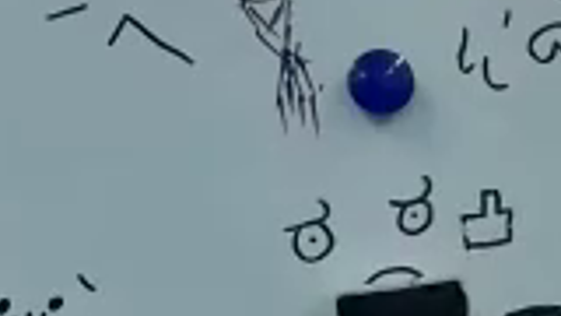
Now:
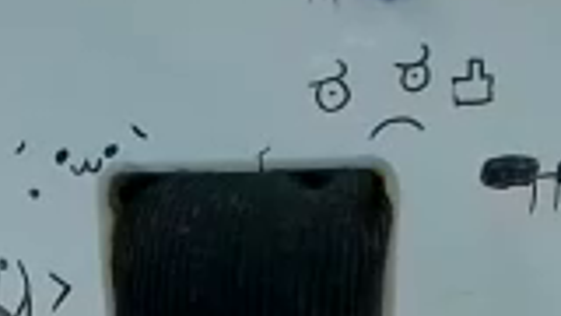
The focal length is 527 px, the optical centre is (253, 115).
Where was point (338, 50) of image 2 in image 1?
[319, 188]
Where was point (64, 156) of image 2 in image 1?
[6, 306]
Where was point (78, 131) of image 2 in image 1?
[22, 280]
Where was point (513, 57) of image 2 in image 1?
[537, 185]
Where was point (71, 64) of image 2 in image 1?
[15, 203]
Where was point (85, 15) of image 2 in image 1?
[31, 148]
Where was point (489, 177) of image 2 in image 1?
out of view
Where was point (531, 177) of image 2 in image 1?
out of view
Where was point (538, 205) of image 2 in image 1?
out of view
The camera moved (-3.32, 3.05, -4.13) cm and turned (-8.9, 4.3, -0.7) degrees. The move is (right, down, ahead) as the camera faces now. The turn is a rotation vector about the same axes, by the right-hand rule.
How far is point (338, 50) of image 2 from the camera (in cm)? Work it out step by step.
In image 1: (319, 188)
Lens distortion: small
With the camera's turn undone = (319, 188) rotated by (8.9, -4.3, 0.7) degrees = (278, 106)
Shift in x = 278 - 338 = -60 px
Pixels from centre = 278 - 253 = 25 px
Depth = (focal length * move right - pixels from centre * move ahead) / shift = (527 * (-3.32) - 25 * (-4.13)) / (-60) = (-1749.64 - (-103.25)) / (-60) = -1646.39 / (-60) = 27.4 cm
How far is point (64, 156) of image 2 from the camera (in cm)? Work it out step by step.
In image 1: (6, 306)
Lens distortion: too large to triangulate
Depth: about 26.8 cm
